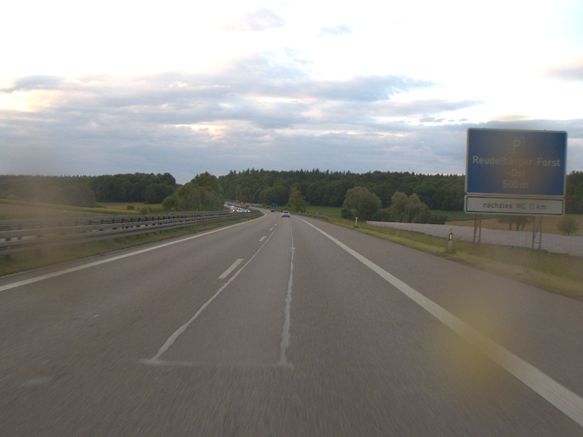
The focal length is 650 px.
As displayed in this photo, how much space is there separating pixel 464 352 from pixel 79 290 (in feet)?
25.8

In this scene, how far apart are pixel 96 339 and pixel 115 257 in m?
13.1

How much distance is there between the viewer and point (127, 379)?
5900 millimetres

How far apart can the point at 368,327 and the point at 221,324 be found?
1.96 m

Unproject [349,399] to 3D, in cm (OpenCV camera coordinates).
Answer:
(48, 141, 528)

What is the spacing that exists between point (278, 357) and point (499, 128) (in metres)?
21.0

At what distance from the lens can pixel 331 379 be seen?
231 inches

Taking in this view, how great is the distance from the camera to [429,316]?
9.36 metres

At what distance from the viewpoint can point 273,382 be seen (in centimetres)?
590

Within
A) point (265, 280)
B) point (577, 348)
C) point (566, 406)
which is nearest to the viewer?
point (566, 406)

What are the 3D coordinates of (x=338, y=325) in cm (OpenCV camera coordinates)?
(63, 136, 865)

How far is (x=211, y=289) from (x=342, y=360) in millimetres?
6163

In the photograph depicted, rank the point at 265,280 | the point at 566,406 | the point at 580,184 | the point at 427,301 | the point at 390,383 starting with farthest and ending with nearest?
the point at 580,184
the point at 265,280
the point at 427,301
the point at 390,383
the point at 566,406

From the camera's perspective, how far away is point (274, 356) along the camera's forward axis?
6.84 metres

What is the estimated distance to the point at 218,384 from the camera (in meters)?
5.73

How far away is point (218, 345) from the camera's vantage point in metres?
7.32

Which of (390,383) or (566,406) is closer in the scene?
(566,406)

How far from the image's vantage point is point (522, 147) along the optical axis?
83.3 ft

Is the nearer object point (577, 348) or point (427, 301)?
point (577, 348)

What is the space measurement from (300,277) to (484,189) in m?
13.3

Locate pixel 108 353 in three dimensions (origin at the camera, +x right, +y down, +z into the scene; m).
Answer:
(-1.95, 1.38, 6.99)

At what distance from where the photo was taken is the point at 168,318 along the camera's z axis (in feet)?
30.2

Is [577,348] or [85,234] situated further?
[85,234]
